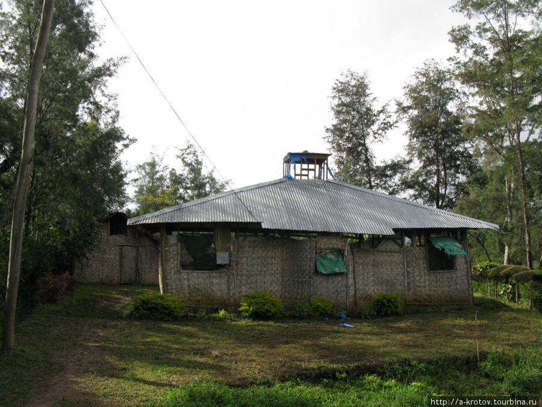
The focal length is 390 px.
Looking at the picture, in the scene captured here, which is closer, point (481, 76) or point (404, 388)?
point (404, 388)

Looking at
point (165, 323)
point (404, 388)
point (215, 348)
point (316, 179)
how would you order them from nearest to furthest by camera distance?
point (404, 388)
point (215, 348)
point (165, 323)
point (316, 179)

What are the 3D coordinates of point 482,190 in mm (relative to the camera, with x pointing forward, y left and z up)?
(20031, -10969, 655)

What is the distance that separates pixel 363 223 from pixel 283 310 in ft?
11.6

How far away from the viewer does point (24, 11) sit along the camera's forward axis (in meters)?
11.0

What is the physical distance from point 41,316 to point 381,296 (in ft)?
29.7

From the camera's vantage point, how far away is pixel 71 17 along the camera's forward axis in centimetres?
1220

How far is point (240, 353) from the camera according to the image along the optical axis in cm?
695

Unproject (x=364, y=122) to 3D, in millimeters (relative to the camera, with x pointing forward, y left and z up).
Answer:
(24391, -5909, 5130)

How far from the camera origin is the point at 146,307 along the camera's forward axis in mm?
10023

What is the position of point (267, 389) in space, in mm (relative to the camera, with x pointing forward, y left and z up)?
(5254, 45, -2521)

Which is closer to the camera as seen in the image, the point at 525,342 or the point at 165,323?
the point at 525,342

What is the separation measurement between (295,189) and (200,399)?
9377 mm

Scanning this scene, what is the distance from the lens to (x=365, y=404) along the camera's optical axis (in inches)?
203

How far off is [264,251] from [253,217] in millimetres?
1082

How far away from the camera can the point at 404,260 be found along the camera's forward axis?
12148 millimetres

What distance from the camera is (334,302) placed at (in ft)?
37.3

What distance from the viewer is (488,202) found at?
774 inches

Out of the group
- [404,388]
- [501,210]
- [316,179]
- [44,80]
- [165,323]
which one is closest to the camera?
[404,388]

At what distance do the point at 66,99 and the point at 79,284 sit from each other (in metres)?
8.03

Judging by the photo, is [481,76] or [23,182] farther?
[481,76]

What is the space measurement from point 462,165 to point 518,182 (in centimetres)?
871

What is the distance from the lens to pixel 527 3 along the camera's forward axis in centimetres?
1539
